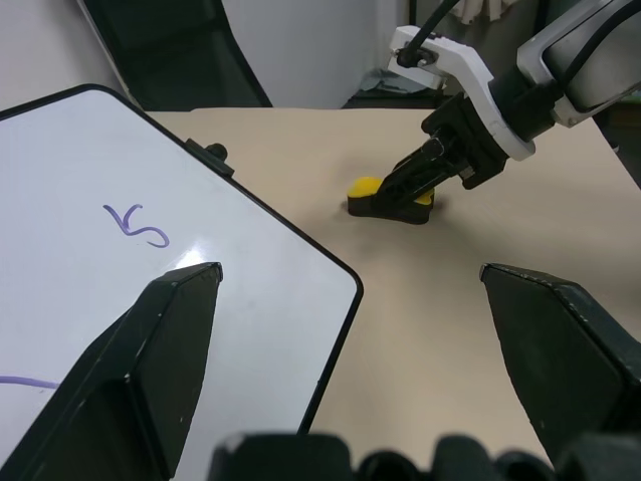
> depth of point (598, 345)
6.3 cm
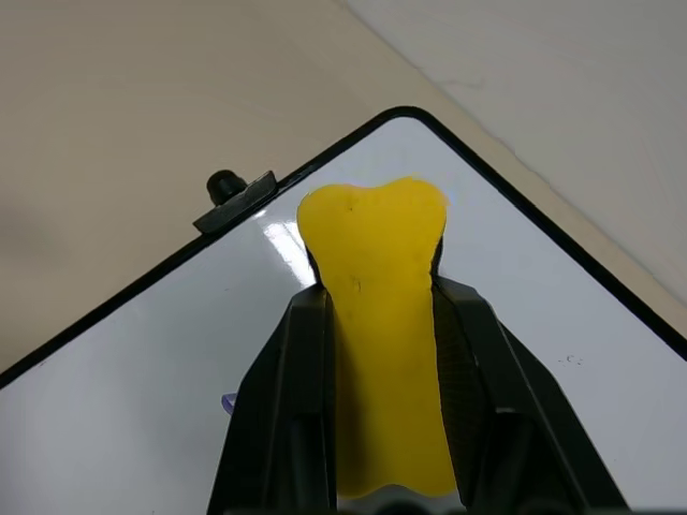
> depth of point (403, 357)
9.1 cm
